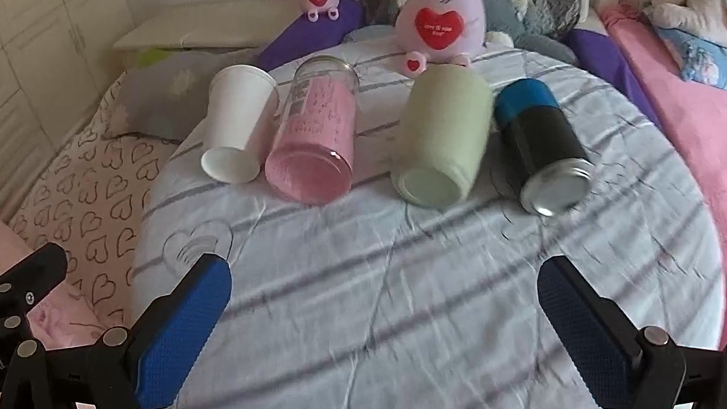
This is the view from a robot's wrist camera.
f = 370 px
gripper opening for the pale green cup at (447, 115) - 7.1 centimeters
camera range to the large pink plush rabbit at (440, 24) - 41.5 centimeters
line length the pale green cup at (447, 115) to the white paper cup at (245, 97) - 17.8 centimeters
